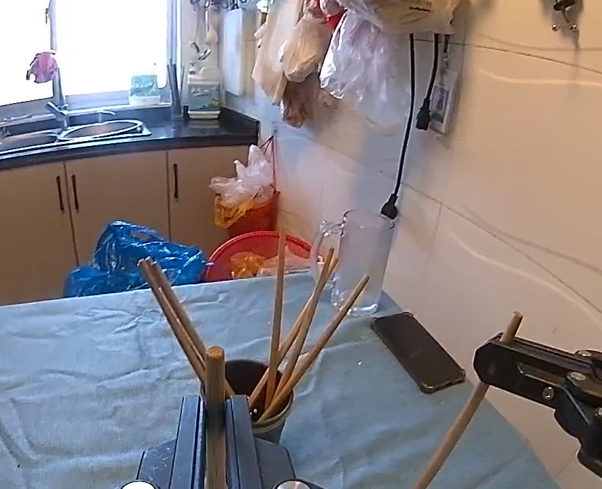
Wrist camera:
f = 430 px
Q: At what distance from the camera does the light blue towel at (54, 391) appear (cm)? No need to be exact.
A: Around 42 centimeters
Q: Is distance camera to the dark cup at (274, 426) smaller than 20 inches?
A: Yes
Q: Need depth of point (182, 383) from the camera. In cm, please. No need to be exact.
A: Around 48 centimeters
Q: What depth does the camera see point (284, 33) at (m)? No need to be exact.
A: Around 1.10 meters
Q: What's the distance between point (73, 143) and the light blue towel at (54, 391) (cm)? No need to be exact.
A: Around 118 centimeters
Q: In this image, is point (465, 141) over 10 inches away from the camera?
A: Yes
